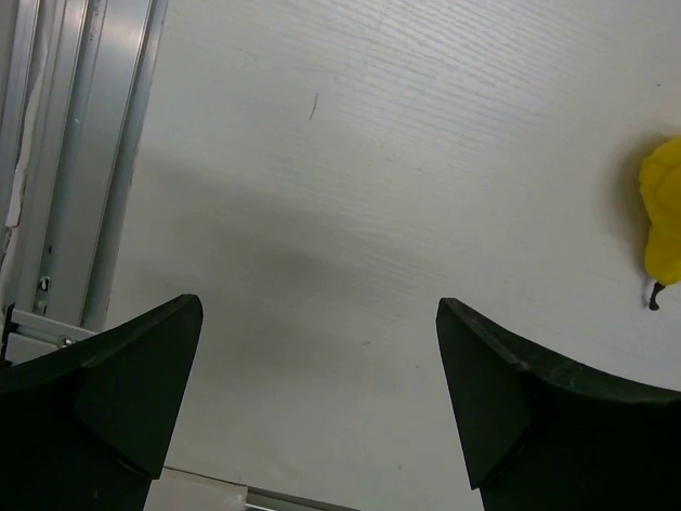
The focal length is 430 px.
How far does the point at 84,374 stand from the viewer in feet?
0.268

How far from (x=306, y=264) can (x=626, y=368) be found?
224mm

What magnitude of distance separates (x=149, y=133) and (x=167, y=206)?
3.9 centimetres

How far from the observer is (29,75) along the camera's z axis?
219 millimetres

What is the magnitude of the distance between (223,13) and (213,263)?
0.422 feet

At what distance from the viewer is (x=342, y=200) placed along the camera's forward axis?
23.6 cm

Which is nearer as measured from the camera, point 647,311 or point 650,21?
point 650,21

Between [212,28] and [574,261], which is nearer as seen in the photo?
[212,28]

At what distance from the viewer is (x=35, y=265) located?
25.4cm

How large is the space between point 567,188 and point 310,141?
0.483 feet

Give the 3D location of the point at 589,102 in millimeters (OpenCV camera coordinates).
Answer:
(132, -81, 227)

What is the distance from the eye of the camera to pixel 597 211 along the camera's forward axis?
9.71 inches

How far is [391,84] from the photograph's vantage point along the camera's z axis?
0.714ft

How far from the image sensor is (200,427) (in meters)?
0.278

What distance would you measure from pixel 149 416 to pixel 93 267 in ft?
0.600

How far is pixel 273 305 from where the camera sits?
0.253 metres

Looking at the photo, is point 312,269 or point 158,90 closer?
point 158,90

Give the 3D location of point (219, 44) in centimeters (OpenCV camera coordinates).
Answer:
(-6.0, -10.3, 20.7)

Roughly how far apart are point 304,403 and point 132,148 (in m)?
0.186

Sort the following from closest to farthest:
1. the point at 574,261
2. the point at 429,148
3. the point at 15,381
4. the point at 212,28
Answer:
the point at 15,381
the point at 212,28
the point at 429,148
the point at 574,261

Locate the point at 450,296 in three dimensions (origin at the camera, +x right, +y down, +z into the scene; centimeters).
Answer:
(6.7, 2.5, 25.8)

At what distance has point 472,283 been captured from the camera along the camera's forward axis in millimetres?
257

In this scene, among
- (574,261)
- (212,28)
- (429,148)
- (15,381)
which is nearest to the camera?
(15,381)
